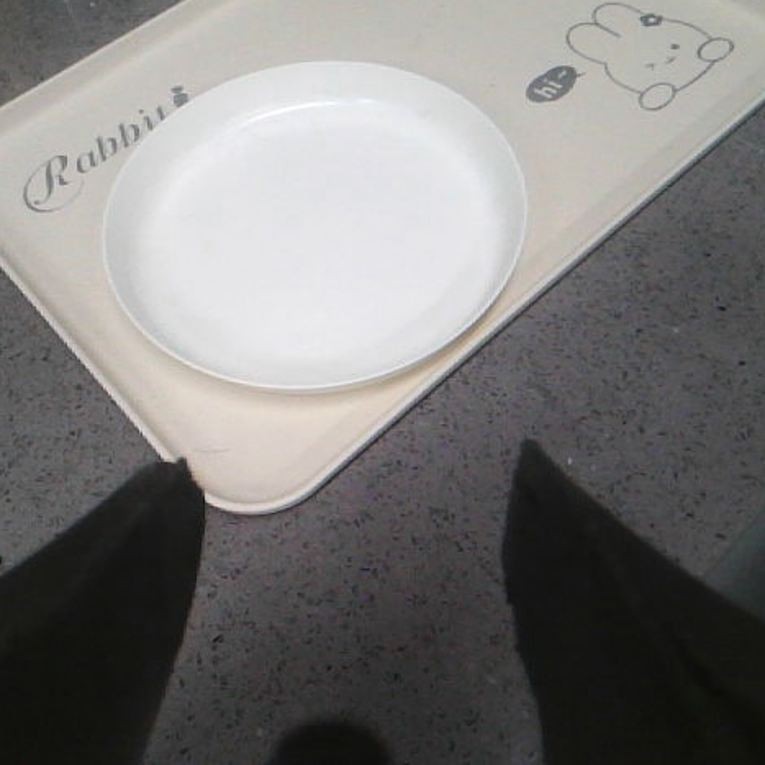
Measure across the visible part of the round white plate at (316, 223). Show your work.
Actual size ≈ 18.2 cm
Opposite edges: (105, 226), (525, 226)
Size in the image = 525 - 105 = 420 px
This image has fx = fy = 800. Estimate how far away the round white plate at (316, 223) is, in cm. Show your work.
Depth = focal length × actual size / size in the image = 800 × 18.2 / 420 = 34.7 cm
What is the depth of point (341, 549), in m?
0.288
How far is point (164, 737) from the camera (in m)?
0.261
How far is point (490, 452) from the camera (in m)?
0.304
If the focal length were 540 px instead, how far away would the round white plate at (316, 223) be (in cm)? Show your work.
Depth = focal length × actual size / size in the image = 540 × 18.2 / 420 = 23.4 cm
